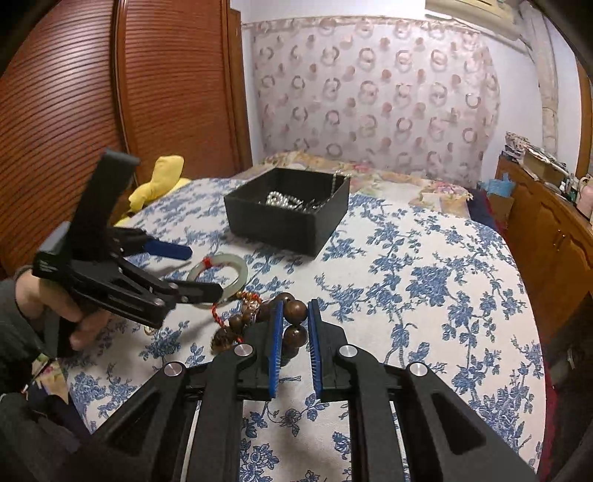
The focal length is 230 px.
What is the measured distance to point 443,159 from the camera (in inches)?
63.04

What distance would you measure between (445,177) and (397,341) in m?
2.113

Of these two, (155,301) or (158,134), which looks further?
(158,134)

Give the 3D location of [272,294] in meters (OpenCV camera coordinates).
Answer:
(-0.022, 0.044, 0.222)

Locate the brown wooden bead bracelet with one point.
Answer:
(294,322)

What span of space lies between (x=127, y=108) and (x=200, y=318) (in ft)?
3.060

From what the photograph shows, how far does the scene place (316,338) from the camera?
0.293 ft

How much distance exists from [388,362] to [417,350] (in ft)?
0.098

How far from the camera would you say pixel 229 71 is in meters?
1.009

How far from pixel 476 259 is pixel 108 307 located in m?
0.388

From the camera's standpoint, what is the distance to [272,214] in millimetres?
252

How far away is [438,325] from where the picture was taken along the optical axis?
17.4cm

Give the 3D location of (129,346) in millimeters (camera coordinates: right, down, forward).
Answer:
(-164, 95, 167)

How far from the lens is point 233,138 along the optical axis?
50.27 inches

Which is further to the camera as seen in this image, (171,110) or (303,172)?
(171,110)

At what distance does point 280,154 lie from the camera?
4.694 feet

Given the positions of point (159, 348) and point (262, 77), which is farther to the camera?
point (262, 77)

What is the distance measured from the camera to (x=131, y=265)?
0.141 meters
